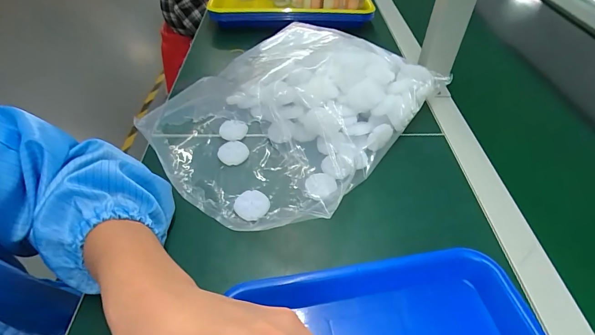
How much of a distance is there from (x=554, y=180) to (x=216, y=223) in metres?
0.586

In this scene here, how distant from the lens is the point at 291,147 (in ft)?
1.398

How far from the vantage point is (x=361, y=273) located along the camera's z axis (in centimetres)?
27.8

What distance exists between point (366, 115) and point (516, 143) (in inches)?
12.24

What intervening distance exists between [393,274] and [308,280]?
0.074 metres

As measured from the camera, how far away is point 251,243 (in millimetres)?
332

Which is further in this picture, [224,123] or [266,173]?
[224,123]

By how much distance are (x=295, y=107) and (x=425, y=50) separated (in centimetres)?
19.9

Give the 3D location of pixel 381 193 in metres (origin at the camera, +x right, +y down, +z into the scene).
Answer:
(0.096, 0.029, 0.380)

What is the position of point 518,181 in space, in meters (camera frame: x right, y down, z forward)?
(0.391, 0.025, 0.587)

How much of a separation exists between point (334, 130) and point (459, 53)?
0.198 m

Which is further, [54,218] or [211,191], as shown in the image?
[211,191]

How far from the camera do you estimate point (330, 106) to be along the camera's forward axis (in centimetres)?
42.5

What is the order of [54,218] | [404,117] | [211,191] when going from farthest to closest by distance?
[404,117] > [211,191] > [54,218]

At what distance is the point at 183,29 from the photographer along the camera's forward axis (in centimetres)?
109.6

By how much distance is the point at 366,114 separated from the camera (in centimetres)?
43.0

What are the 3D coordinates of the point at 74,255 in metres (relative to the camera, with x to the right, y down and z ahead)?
(-0.171, 0.068, 0.255)

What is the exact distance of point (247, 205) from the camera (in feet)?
1.167

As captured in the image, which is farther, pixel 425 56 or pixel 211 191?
pixel 425 56

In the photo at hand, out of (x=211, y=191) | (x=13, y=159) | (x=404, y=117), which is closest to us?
(x=13, y=159)

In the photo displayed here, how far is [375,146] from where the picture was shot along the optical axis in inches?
16.00

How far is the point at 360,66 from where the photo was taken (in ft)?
1.385

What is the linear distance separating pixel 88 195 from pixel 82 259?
50 millimetres
